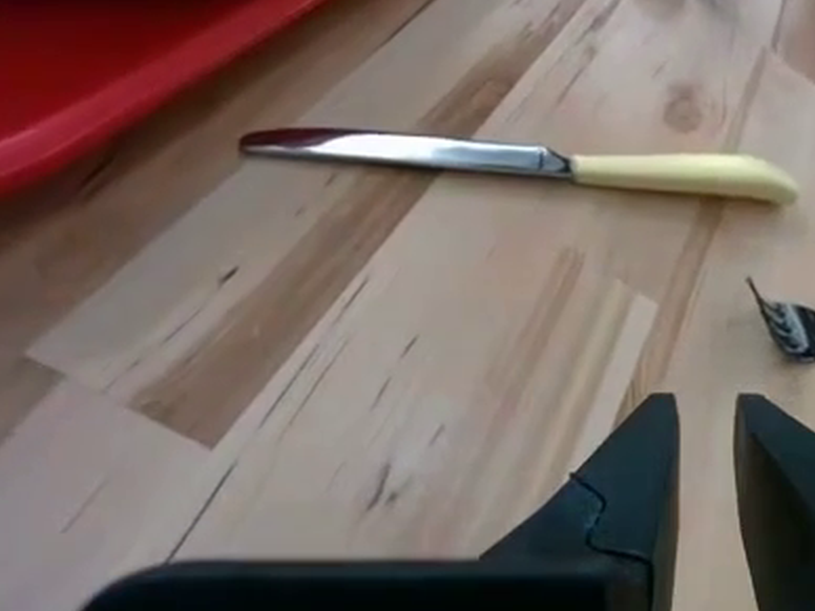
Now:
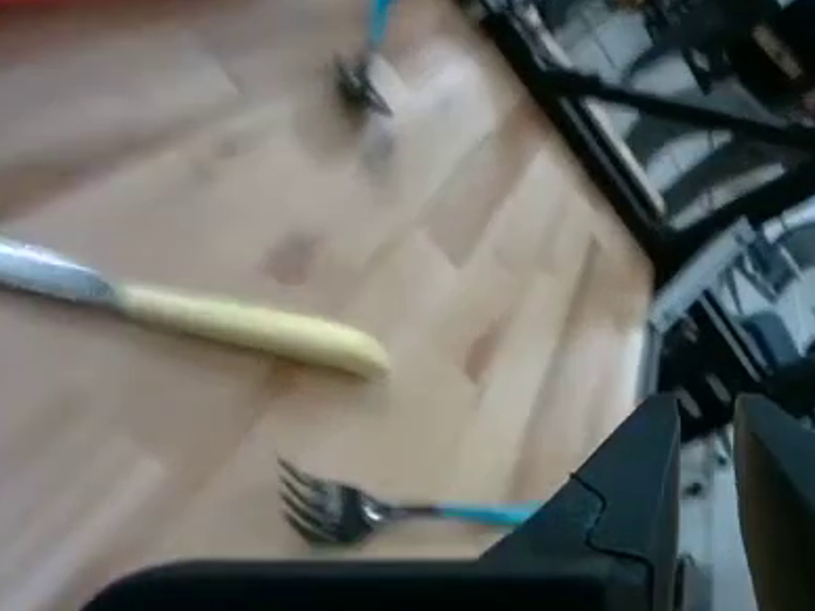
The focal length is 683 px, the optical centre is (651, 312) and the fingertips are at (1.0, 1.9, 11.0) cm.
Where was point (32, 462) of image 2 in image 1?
[565, 309]
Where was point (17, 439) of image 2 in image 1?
[549, 293]
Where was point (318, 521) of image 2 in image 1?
[785, 339]
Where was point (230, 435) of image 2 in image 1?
[689, 270]
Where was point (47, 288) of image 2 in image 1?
[514, 169]
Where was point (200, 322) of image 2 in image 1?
[635, 177]
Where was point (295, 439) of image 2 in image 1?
[737, 267]
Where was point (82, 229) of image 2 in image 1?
[527, 119]
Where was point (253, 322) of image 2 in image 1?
[675, 169]
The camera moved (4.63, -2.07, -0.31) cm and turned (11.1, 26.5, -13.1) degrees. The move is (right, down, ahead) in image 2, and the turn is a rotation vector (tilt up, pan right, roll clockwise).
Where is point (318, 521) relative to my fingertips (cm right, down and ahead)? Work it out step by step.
Same point in image 1: (785, 339)
Lens distortion: small
Without the rotation = (785, 339) rotated by (-11.1, -26.5, 13.1) degrees = (437, 471)
Disparity in x = 437 - 318 = 119 px
Pixels from centre = 437 - 651 = -214 px
Depth = (focal length * move right - pixels from centre * move ahead) / disparity = (683 * 4.63 - (-214) * (-0.31)) / 119 = (3162.29 - 66.34) / 119 = 3095.95 / 119 = 26.0 cm
Right of the camera ~ -12.8 cm
Down from the camera ~ 8.1 cm
From the fingertips = (right, down, depth) - fingertips = (-12.8, 8.1, 26.0) - (1.0, 1.9, 11.0) = (-13.8, 6.2, 15.0) cm
If I closed now, would that point be between the fingertips? no
